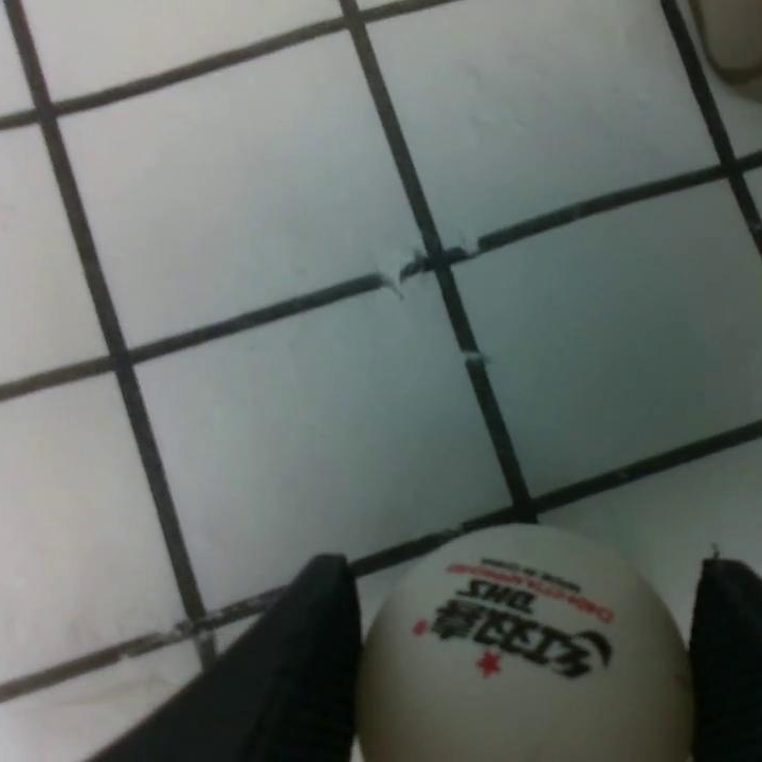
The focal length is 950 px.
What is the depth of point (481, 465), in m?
0.140
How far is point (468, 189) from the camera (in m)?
0.147
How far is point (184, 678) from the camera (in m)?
0.133
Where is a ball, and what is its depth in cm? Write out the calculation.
Location: (527, 663)
Endpoints: (365, 643), (684, 643)
Span in pixels = 684 − 365 = 319 px
True span ≈ 3.6 cm
Depth = focal length × true span ÷ span in pixels = 950 × 3.6 ÷ 319 = 10.7 cm
